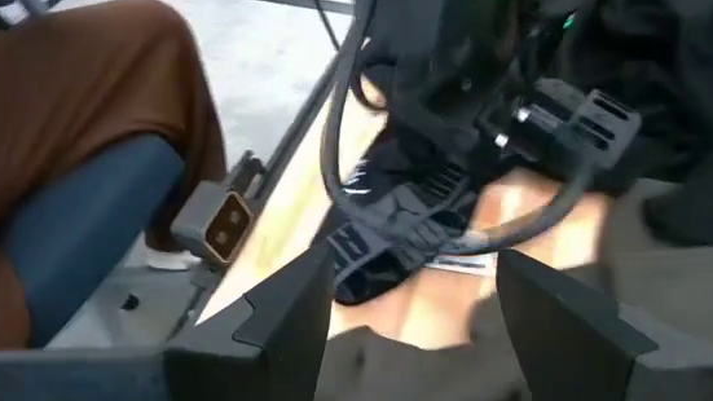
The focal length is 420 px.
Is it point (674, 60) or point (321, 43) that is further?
point (321, 43)

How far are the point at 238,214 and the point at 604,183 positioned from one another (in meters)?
0.284

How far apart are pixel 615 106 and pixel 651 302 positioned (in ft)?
0.424

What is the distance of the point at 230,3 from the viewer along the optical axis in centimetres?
186.8

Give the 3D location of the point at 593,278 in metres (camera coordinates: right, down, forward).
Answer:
(0.164, 0.054, 0.282)

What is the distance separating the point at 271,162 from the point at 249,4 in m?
1.724

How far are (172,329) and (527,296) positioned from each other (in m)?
0.287

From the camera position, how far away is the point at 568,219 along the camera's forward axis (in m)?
0.318

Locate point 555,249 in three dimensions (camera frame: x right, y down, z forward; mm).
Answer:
(149, 36, 307)

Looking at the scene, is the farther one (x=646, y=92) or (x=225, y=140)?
(x=225, y=140)

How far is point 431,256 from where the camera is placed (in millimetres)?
313

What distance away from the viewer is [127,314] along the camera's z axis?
1029 millimetres

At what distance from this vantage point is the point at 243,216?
0.327 m

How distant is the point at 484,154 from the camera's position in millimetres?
337

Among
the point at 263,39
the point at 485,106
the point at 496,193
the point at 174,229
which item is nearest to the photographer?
the point at 485,106

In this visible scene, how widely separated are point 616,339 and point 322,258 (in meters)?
0.058

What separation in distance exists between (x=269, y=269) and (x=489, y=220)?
175 millimetres

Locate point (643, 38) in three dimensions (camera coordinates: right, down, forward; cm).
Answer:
(26.7, -15.1, 37.1)

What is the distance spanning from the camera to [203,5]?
1881 mm

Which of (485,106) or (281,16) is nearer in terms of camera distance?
(485,106)

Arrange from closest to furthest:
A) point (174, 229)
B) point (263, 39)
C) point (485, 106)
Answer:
point (485, 106) → point (174, 229) → point (263, 39)

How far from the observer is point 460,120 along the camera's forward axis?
0.208m

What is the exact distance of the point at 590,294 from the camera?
77 mm
